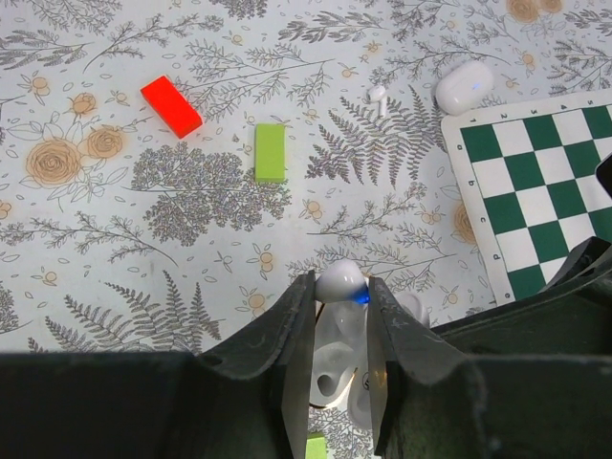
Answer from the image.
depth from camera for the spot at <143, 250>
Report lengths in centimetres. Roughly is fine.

34 cm

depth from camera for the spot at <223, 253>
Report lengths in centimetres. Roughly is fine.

35 cm

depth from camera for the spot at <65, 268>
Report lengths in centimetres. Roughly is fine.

34 cm

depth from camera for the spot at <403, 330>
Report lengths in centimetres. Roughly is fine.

9 cm

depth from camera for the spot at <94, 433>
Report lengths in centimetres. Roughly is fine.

3 cm

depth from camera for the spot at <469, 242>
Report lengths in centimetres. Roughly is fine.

37 cm

